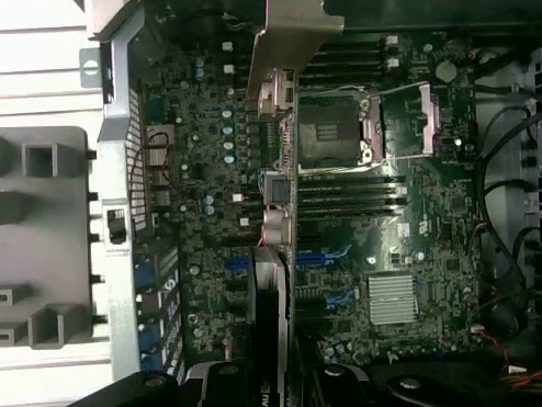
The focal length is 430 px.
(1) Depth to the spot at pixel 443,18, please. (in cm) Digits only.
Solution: 38.3
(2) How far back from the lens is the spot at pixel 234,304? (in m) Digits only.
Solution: 0.400
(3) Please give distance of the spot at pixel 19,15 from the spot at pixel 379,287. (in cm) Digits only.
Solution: 42.7
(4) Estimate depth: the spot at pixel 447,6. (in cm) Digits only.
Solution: 35.6
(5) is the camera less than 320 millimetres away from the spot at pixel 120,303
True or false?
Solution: True.
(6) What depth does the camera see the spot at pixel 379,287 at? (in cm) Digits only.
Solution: 40.4
